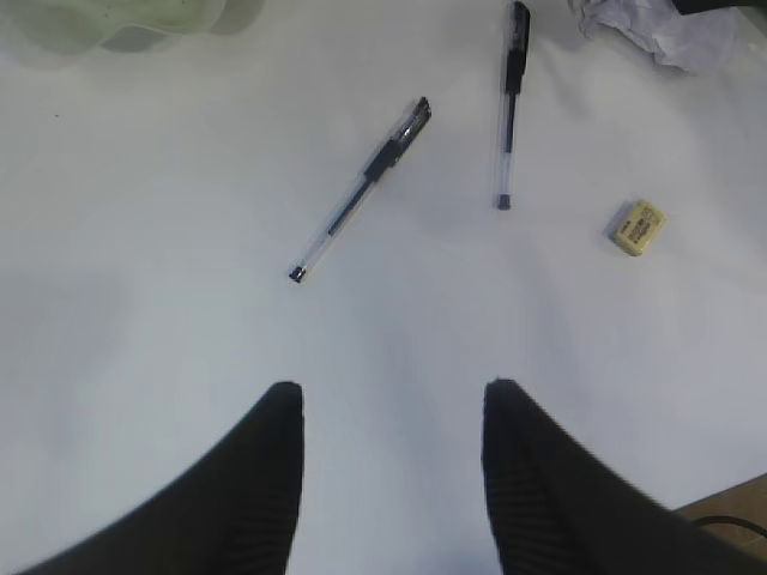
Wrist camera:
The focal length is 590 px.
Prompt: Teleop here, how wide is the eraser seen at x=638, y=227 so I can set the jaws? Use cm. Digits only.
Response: 2.3

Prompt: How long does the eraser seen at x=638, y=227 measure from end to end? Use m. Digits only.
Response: 0.036

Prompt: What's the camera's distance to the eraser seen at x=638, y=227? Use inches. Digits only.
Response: 15.6

